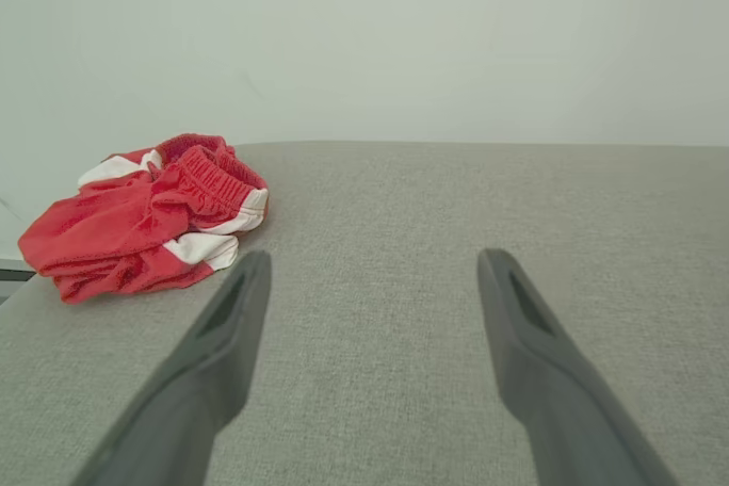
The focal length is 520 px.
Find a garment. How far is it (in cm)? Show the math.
Pixel: (132, 237)
Edge pixels: (24, 258), (266, 186)
Apparent size = √((266 − 24)² + (258 − 186)²) = 252 px
Physical size ≈ 15.2 cm
Distance = focal length × physical size ÷ apparent size = 520 × 15.2 ÷ 252 = 31.4 cm
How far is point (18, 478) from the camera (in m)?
0.223
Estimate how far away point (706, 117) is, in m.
0.586
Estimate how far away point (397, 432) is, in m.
0.222
